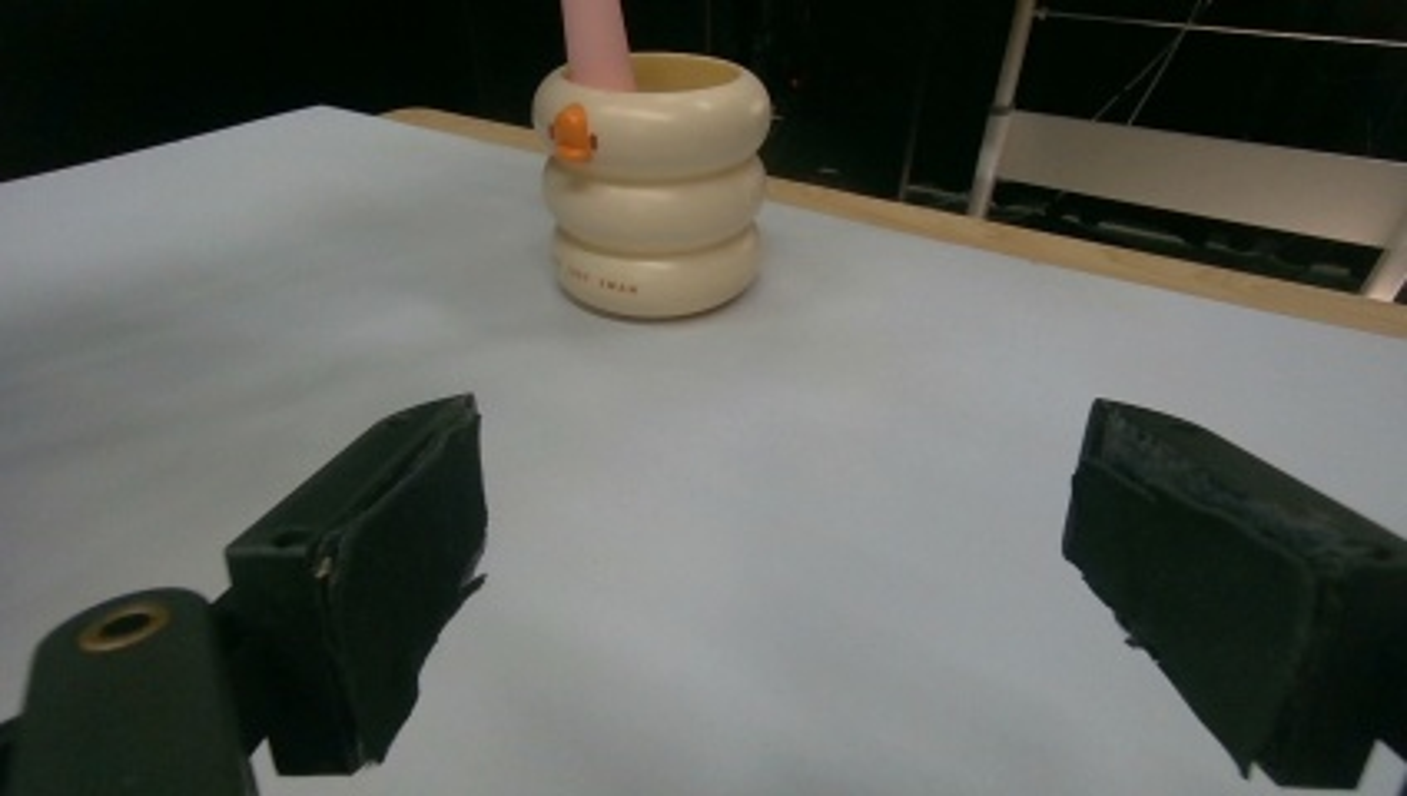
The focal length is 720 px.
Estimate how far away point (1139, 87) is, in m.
1.59
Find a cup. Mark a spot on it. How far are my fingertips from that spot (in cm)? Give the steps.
Where the fingertips would meet: pixel (759, 439), depth ≈ 11.2 cm
Cup: pixel (652, 174), depth ≈ 28.7 cm
Ahead = object depth - fingertip depth = 28.7 - 11.2 = 17.5 cm
Right of the fingertips ≈ -2.9 cm
Down from the fingertips ≈ -9.5 cm
Distance = sqrt(ahead^2 + right^2 + down^2) = sqrt(17.5^2 + (-2.9)^2 + (-9.5)^2) = 20.1 cm
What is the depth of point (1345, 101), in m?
1.47
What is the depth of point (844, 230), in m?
0.42
